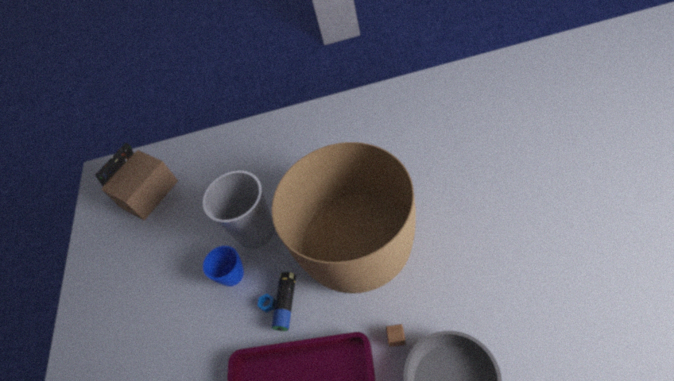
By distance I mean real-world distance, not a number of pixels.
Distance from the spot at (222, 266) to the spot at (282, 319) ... 126 mm
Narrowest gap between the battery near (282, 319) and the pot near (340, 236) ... 14 mm
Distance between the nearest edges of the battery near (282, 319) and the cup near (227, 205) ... 58 mm
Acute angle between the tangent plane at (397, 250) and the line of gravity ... 2 degrees
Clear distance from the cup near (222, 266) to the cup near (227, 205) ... 14 mm
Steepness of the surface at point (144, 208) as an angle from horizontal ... 90 degrees
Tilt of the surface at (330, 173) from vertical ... 4 degrees
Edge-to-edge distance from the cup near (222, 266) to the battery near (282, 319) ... 51 mm
